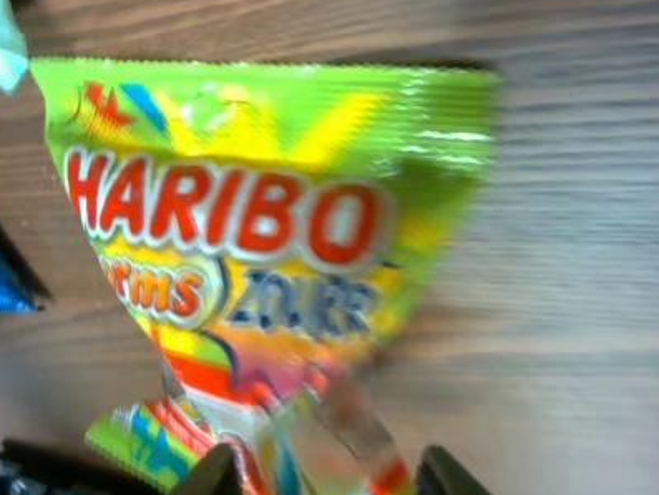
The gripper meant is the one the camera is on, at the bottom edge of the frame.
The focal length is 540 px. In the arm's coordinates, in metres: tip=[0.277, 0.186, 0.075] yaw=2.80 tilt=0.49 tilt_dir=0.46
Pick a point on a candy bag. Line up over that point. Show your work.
Candy bag: pixel (269, 181)
Spot straight below the gripper: (410, 258)
Gap right in the image ≈ -0.042 m
Gap up in the image ≈ 0.007 m
Image right, in the arm's axes = (cos(yaw), sin(yaw)) = (cos(2.80), sin(2.80)) = (-0.942, 0.335)
Image up, in the arm's axes = (-sin(yaw), cos(yaw)) = (-0.335, -0.942)
Move = gap right · image right + gap up · image up = -0.042 · (-0.942, 0.335) + 0.007 · (-0.335, -0.942) = (0.037, -0.021) m
New position = tip + move = (0.277, 0.186) + (0.037, -0.021) = (0.314, 0.165) m
Length of the move = √(0.037² + (-0.021)²) = 0.043 m
Lined up already (within 0.02 m)? 0.043 ≥ 0.02, so no
